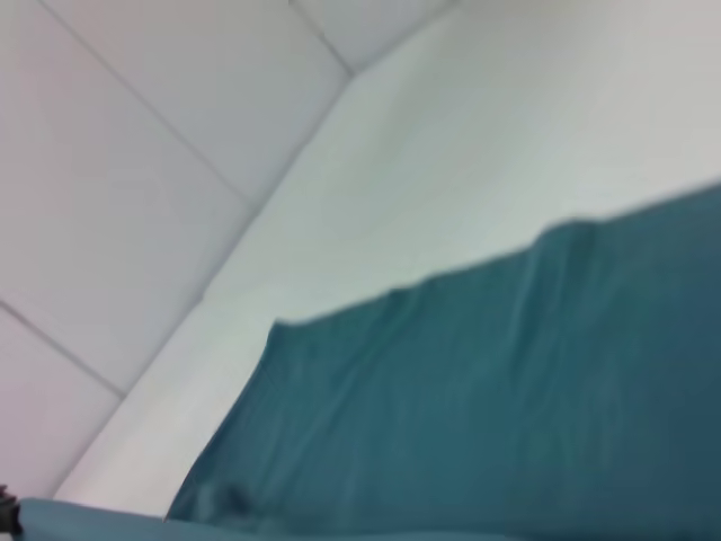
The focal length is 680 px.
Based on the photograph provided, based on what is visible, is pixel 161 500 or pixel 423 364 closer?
pixel 423 364

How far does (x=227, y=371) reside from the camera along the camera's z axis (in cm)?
77.2

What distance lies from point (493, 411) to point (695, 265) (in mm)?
134

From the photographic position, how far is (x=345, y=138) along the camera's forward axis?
111.0 cm

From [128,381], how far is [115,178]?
1.004 feet

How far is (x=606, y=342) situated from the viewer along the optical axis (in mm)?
367

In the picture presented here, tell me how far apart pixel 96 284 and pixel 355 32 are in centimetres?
66.4

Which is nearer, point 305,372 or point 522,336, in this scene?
point 522,336

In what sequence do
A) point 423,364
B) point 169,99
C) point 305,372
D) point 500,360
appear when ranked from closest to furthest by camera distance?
point 500,360, point 423,364, point 305,372, point 169,99

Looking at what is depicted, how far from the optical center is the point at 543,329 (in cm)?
41.3

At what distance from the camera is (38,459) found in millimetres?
921

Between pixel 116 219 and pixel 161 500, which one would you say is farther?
pixel 116 219

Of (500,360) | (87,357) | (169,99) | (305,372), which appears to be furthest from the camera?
(169,99)

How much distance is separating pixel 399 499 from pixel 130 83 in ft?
2.932

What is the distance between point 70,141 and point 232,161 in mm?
267

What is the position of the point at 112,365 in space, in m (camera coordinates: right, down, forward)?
(-0.370, 0.134, 1.001)

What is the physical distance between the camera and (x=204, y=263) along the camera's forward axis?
1119mm

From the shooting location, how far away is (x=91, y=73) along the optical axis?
40.89 inches

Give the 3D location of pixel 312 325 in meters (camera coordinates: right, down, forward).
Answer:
(-0.053, 0.051, 0.671)

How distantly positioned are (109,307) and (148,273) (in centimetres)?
7.9

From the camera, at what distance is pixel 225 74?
1193 millimetres

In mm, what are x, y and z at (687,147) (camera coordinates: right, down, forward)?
(207, -82, 445)

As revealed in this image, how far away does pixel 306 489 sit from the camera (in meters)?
0.469
